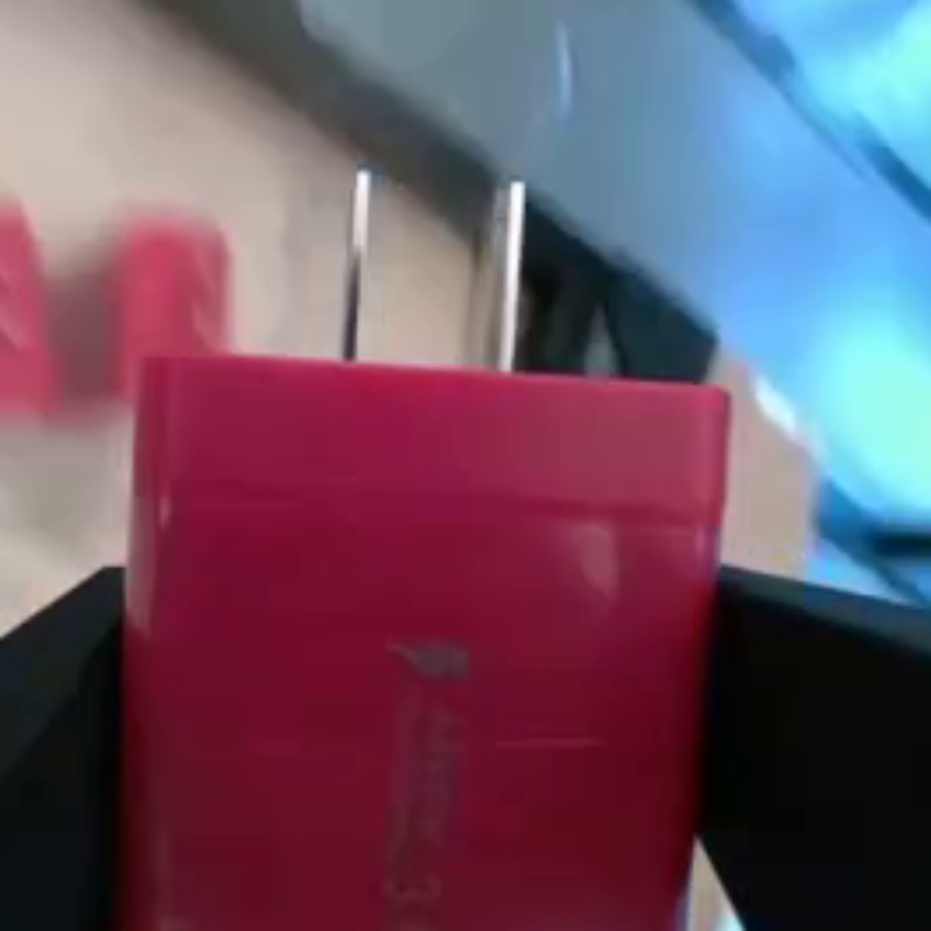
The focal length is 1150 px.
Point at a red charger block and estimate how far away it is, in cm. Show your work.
Location: (428, 533)
Edge pixels: (123, 703), (696, 737)
Size in pixels = √((696 − 123)² + (737 − 703)²) = 574 px
Real size ≈ 4.3 cm
Distance from the camera = focal length × real size / size in pixels = 1150 × 4.3 / 574 = 8.6 cm
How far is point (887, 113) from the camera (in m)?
2.22
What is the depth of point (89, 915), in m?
0.08
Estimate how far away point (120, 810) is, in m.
0.09
